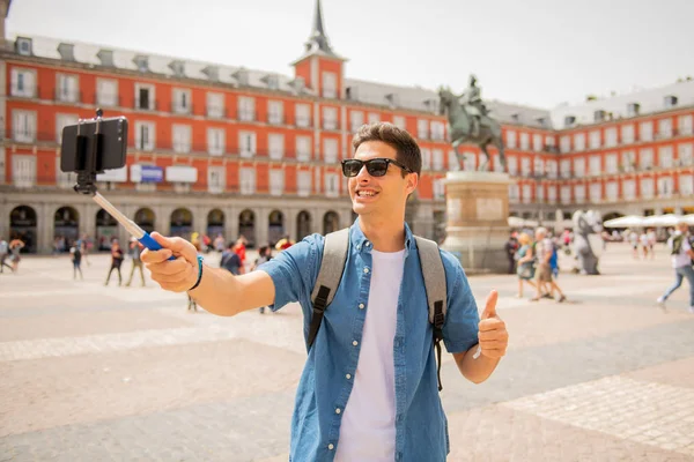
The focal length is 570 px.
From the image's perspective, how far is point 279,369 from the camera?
619 cm

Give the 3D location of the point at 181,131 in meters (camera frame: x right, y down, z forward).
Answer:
(-12.55, -7.56, 42.81)

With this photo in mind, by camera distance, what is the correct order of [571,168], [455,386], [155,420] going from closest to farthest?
[155,420] < [455,386] < [571,168]

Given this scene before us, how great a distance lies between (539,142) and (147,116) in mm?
42192

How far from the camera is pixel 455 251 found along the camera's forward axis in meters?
17.4

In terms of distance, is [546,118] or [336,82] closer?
[336,82]

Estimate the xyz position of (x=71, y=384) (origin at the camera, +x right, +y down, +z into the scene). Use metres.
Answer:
(-2.74, 1.52, 5.62)

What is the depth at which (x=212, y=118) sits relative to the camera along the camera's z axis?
43.8 meters

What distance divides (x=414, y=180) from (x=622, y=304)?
33.8 feet

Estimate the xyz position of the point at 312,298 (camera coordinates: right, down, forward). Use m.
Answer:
(-0.12, 0.24, 2.01)

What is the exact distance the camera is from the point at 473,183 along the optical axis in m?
18.0

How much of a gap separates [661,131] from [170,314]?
56.6 m

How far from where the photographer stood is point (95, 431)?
4.26m

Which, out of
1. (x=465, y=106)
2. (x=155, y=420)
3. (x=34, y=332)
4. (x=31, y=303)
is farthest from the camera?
(x=465, y=106)

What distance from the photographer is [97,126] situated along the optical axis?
1.95 meters

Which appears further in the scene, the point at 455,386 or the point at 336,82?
the point at 336,82

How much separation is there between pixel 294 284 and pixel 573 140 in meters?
66.6

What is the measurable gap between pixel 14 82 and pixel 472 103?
1261 inches

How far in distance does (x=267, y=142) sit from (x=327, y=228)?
30.9 ft

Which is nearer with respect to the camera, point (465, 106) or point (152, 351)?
point (152, 351)

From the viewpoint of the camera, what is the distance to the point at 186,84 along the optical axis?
4288cm

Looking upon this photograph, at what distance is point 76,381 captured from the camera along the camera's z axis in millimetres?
5711

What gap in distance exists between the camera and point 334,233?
2.13m
